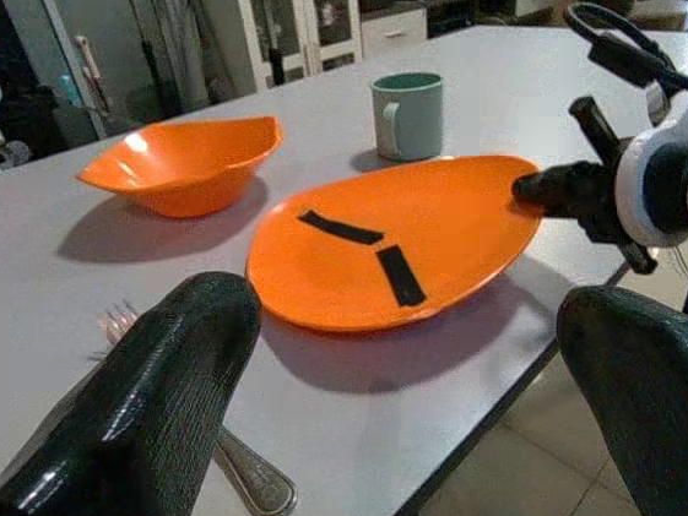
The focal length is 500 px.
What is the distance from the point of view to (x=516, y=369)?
0.878 ft

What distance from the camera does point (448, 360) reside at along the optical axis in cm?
28.1

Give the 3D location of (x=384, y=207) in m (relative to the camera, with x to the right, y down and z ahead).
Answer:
(0.035, -0.043, 0.427)

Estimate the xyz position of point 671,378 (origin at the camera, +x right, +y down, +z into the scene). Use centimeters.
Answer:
(4.4, 1.6, 6.4)

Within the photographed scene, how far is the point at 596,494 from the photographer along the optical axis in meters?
0.87

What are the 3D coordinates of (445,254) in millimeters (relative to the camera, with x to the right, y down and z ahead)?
(72, -3, 348)

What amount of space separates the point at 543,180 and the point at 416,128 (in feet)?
0.72

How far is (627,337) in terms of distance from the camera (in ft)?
0.25

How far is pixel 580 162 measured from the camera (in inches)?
11.63

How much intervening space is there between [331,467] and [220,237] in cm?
25.6

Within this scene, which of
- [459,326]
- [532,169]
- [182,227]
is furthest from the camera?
[182,227]

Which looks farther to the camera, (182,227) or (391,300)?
(182,227)

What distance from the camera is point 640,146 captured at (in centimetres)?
24.5

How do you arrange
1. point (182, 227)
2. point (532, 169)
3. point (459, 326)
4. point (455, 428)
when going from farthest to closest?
point (182, 227)
point (532, 169)
point (459, 326)
point (455, 428)

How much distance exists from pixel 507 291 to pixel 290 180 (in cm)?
28.0

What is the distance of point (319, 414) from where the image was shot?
262 millimetres

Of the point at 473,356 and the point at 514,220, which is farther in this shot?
the point at 514,220

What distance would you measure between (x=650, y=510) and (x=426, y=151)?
488 millimetres

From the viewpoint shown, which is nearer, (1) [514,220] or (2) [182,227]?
(1) [514,220]

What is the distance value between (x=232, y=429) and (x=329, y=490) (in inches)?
2.54

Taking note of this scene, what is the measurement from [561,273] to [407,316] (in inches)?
4.70

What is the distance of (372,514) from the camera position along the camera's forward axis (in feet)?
0.70

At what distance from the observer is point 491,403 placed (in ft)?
0.82
